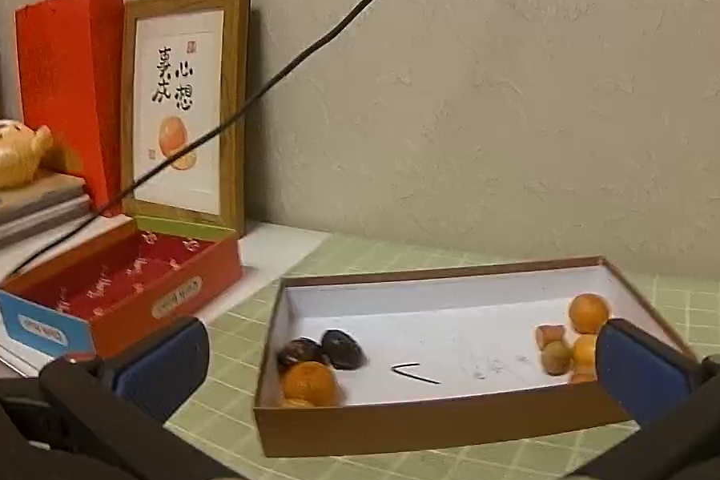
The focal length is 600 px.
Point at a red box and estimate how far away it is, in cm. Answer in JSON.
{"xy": [66, 37], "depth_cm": 81.7}
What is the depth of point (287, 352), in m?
0.472
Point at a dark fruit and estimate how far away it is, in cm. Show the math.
Position in the image: (341, 352)
Endpoints: (324, 334), (358, 368)
Apparent size = sqrt((358 - 324)**2 + (368 - 334)**2) = 48 px
Physical size ~ 4.0 cm
Depth = focal length * physical size / apparent size = 600 * 4.0 / 48 = 50.0 cm
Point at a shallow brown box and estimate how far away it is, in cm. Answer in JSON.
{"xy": [457, 326], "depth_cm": 54.5}
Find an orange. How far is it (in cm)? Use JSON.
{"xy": [586, 312], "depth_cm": 50.9}
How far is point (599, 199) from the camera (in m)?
0.654
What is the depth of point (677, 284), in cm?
60.2
